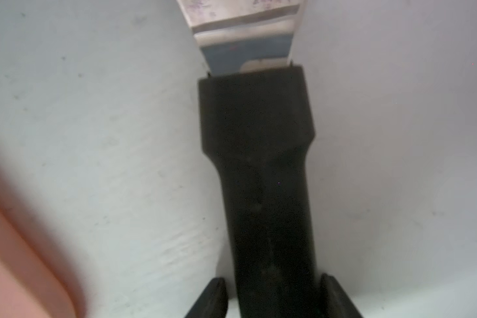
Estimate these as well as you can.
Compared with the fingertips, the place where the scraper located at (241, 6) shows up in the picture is higher.
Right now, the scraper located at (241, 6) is 10cm from the gripper tips.
